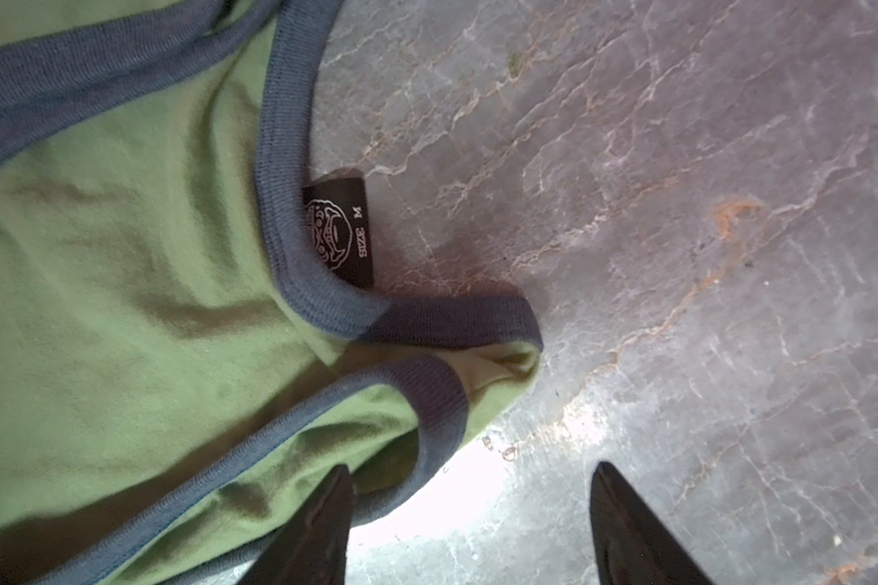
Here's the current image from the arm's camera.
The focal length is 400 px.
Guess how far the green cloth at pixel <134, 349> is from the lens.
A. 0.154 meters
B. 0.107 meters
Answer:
A
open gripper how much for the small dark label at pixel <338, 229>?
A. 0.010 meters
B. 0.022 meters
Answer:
B
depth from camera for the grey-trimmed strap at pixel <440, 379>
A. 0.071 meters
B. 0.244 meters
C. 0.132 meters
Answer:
C
